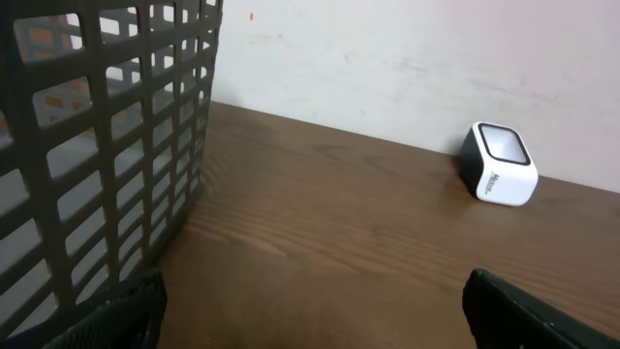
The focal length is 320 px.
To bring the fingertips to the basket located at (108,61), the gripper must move 85 mm to the left, 57 mm up and 67 mm forward.
